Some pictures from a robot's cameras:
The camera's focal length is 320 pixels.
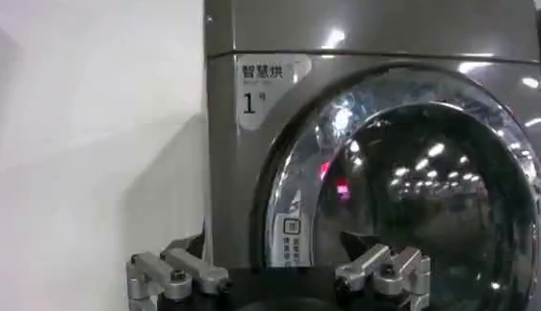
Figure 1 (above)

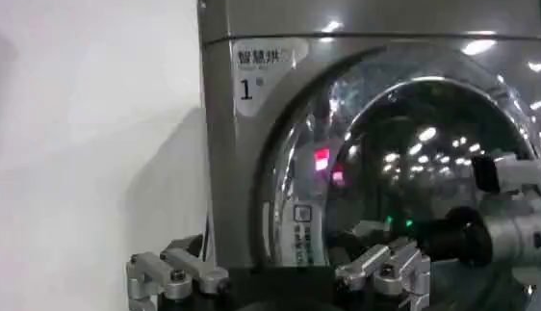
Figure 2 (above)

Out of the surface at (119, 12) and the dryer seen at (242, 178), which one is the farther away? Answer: the surface at (119, 12)
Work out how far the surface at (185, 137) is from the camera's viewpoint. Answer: 132.8 centimeters
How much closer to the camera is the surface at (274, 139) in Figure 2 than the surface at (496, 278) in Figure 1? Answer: 8.0 centimeters
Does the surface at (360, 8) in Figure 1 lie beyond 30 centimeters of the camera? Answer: yes
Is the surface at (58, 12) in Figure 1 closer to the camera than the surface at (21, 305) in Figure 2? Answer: no
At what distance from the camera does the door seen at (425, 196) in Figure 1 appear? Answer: 59.3 centimeters
